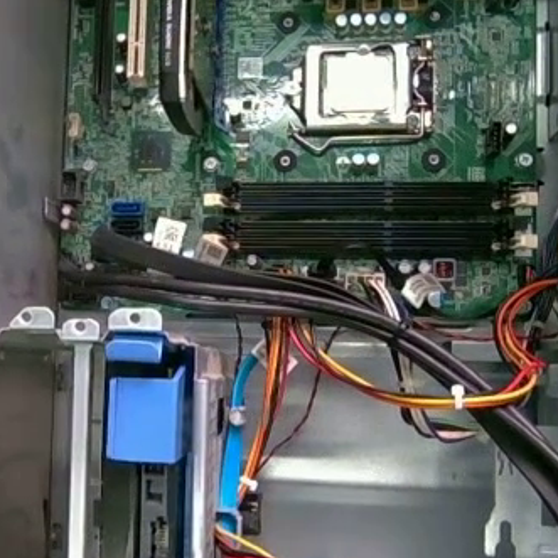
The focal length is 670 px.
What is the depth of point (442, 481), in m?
0.346
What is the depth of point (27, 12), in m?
0.321
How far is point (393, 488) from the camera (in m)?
0.349
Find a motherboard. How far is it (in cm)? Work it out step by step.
Pixel: (302, 98)
Edge pixels: (66, 117), (534, 122)
Size in pixels = √((534 - 66)² + (122 - 117)²) = 468 px
Real size ≈ 24.4 cm
Distance from the camera = focal length × real size / size in pixels = 670 × 24.4 / 468 = 34.9 cm
